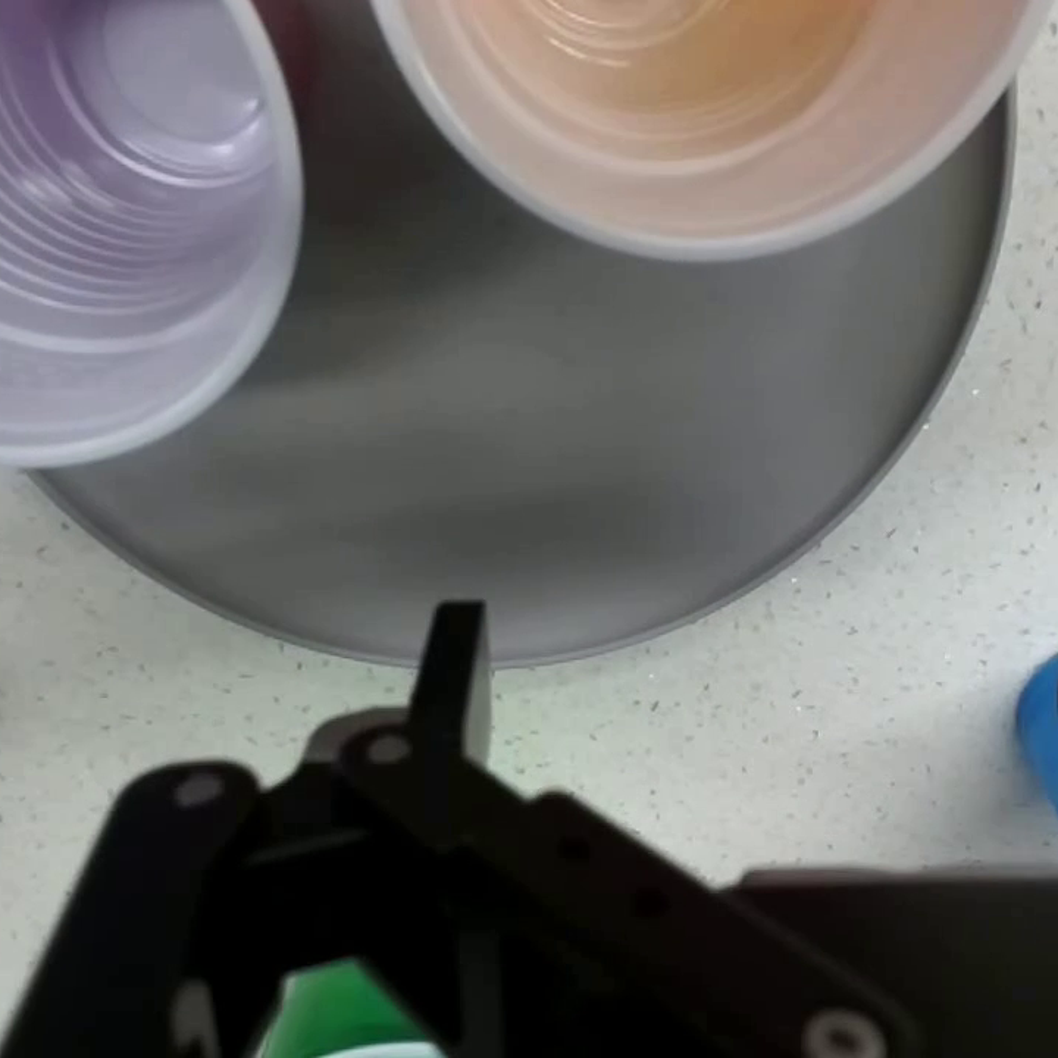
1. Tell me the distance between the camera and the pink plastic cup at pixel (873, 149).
15.9 cm.
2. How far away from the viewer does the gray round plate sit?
29.4 cm.
